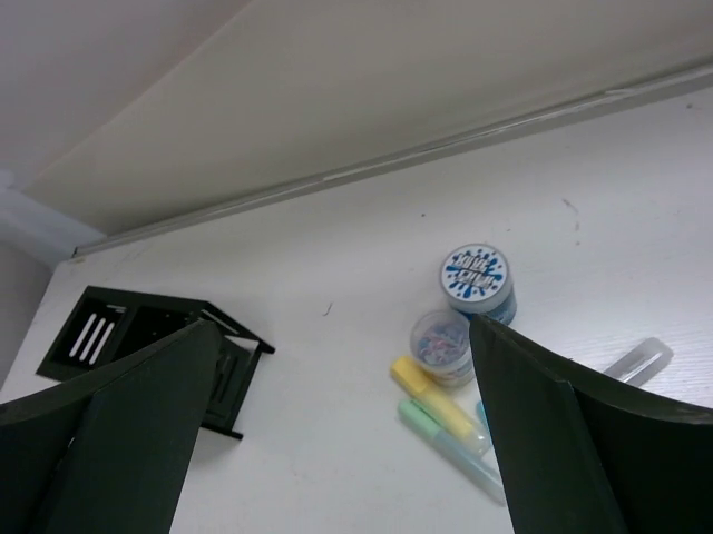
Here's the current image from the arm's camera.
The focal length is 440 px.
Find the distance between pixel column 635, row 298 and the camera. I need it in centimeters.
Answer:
~39.9 cm
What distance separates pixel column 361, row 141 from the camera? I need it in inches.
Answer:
~24.4 in
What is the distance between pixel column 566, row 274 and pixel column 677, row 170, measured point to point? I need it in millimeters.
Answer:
~163 mm
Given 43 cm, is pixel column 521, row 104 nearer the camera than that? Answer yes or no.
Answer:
No
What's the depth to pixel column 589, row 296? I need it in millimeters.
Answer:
~416 mm
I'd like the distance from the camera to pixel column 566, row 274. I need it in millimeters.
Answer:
~435 mm
